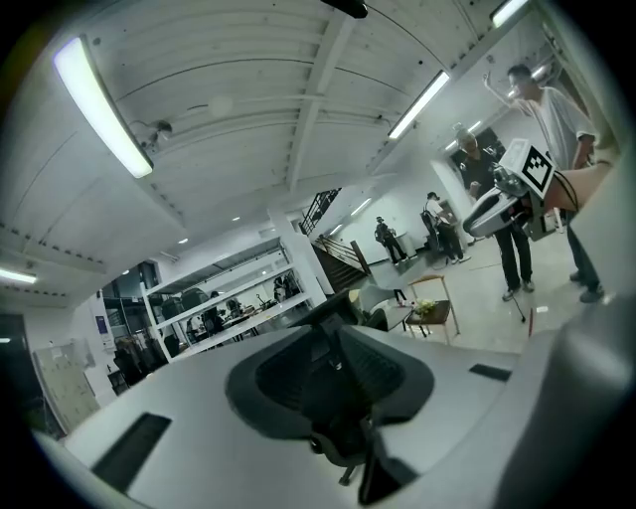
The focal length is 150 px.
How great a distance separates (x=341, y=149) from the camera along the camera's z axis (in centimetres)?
232.1

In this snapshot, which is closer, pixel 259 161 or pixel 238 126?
pixel 238 126

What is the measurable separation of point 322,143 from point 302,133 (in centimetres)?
63.0

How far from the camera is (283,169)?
224.1cm

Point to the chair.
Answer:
(337, 373)

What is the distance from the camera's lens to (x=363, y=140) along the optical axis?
2.271m

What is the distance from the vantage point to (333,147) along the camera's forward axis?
219.5cm

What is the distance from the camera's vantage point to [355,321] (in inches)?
20.03

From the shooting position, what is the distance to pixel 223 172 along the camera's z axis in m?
1.658

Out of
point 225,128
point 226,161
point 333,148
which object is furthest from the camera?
point 333,148

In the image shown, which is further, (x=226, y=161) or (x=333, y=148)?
(x=333, y=148)

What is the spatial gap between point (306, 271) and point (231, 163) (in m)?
1.856

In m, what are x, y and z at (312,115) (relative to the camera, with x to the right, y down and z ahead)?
(-0.091, -1.464, 1.269)

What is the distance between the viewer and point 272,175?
2248 millimetres

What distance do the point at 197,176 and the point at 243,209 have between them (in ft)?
3.004

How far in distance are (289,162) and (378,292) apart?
88.58 inches

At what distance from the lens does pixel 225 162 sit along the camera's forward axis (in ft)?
5.023

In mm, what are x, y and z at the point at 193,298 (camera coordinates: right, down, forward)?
(-1577, 566, 1482)
